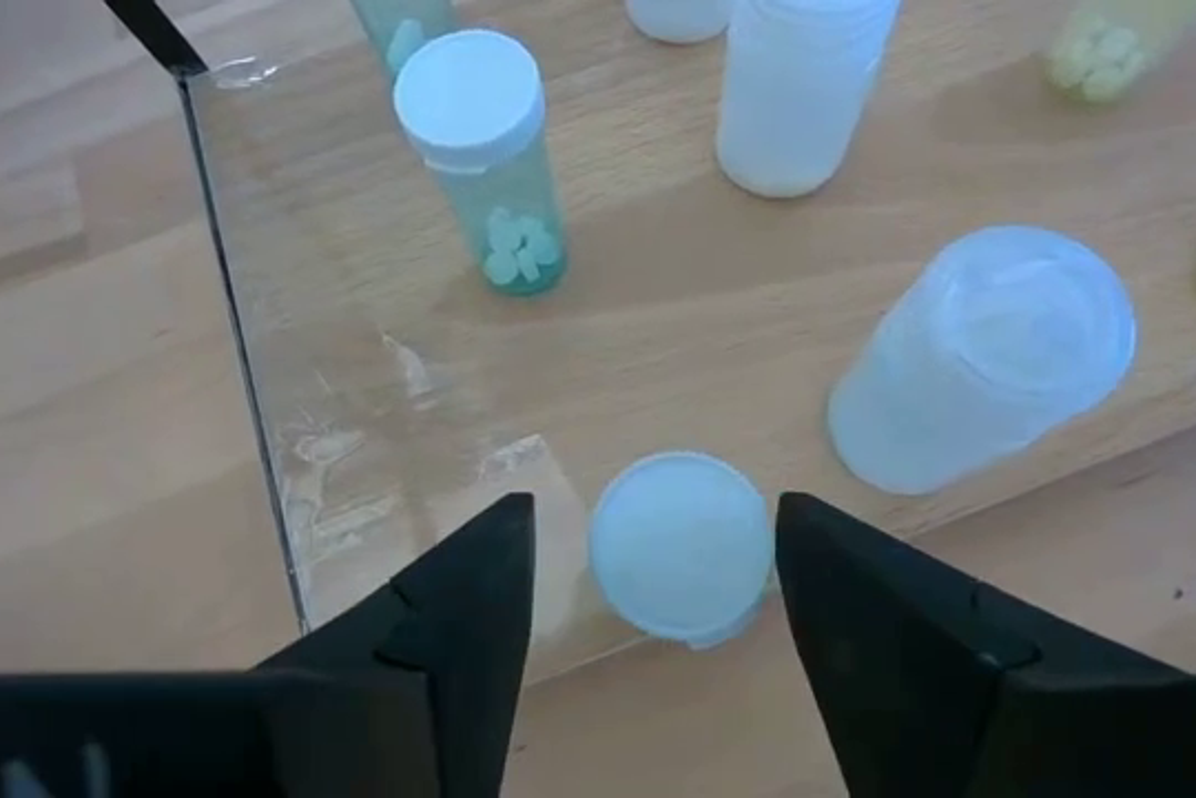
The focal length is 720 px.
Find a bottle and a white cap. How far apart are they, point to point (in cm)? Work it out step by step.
Bottle: pixel (805, 43), depth ~ 13.9 cm
White cap: pixel (470, 91), depth ~ 12.6 cm
Gap in the image plane ~ 6.5 cm
Depth gap = 13.9 - 12.6 = 1.3 cm
Total distance = sqrt(gap in the image plane**2 + depth gap**2) = sqrt(6.5**2 + 1.3**2) = 6.6 cm
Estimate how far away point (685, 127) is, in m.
0.19
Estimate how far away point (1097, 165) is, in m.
0.18
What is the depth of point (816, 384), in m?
0.17
